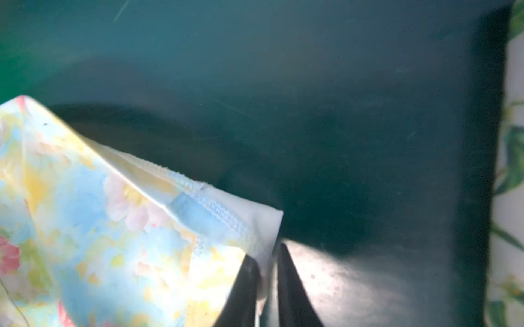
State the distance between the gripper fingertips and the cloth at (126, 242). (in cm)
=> about 8.5 cm
